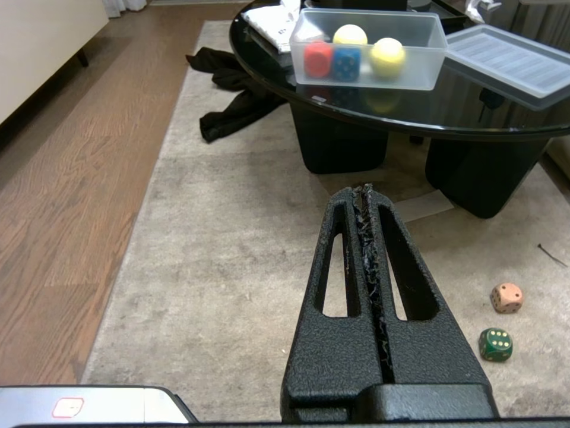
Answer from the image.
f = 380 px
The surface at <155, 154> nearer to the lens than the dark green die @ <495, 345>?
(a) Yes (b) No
b
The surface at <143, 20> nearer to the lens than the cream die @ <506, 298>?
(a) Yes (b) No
b
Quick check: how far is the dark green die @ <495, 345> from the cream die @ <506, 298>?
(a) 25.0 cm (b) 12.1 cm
b
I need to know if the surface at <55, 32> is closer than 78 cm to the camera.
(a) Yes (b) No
b
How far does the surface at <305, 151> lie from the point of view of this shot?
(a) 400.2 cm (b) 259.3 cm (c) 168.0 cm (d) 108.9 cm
d
